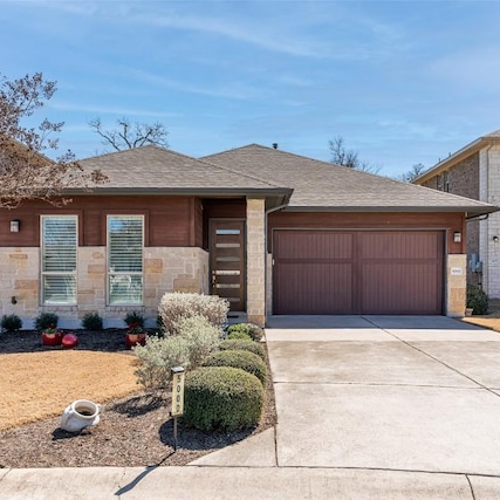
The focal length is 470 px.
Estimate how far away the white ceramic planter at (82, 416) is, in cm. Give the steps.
Edge pixels: (60, 419), (99, 419)
Actual span: about 35.4 cm
Apparent span = 99 - 60 = 39 px
Distance from the camera = focal length * actual span / apparent span = 470 * 35.4 / 39 = 426.6 cm
